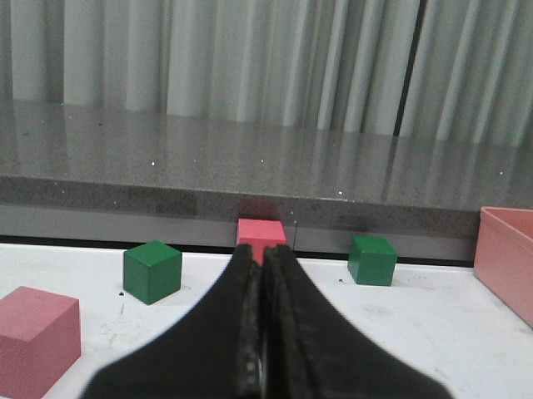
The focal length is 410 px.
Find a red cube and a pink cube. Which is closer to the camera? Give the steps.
Red cube: at (261, 231), depth: about 53.1 cm
Pink cube: at (33, 337), depth: about 30.8 cm
Compare the depths: 30.8 < 53.1
Closer to the camera: pink cube
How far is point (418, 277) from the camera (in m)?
0.58
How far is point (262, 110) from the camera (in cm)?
120.2
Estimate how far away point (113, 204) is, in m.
0.56
